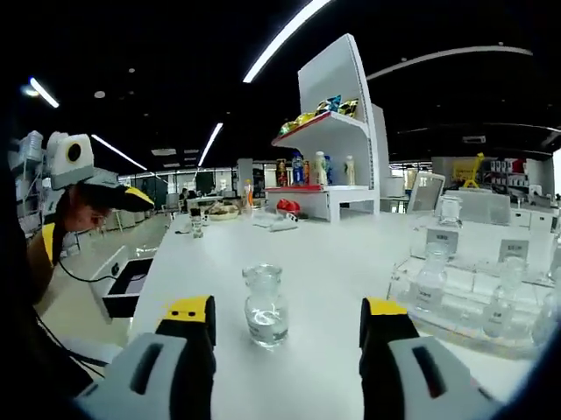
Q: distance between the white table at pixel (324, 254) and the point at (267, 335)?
31.7cm
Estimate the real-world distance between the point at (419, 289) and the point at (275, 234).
They're about 54.0cm apart.
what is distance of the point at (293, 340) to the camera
The camera is 17.2cm from the point at (293, 340).
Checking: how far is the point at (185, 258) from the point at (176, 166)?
Approximately 684.2cm.
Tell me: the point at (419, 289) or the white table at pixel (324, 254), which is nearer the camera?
The nearer one is the point at (419, 289).
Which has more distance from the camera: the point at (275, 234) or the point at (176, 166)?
Looks like the point at (176, 166).
